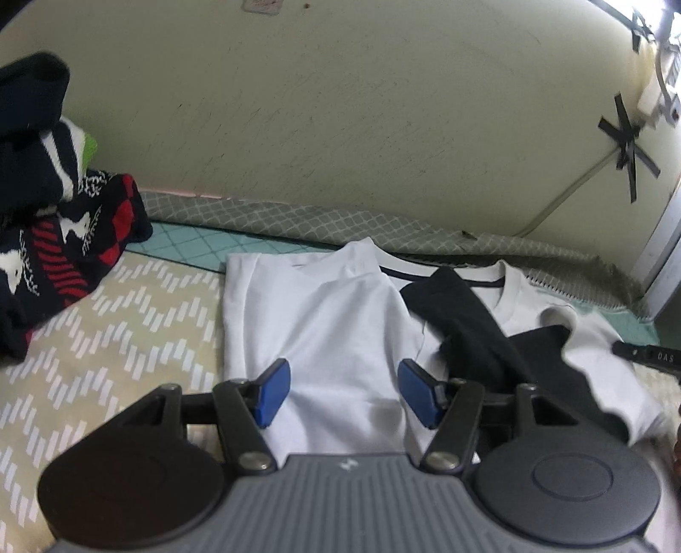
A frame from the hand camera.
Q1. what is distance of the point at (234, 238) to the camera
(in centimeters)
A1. Around 26 centimeters.

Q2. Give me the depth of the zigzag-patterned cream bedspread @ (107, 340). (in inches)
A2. Around 6 inches.

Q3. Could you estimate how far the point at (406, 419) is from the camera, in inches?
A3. Around 6 inches.

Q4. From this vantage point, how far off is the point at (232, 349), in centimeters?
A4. Around 16 centimeters.

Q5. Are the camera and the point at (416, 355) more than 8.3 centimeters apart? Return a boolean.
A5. True

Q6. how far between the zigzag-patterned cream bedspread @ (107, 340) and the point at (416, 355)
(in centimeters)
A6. Around 18 centimeters.

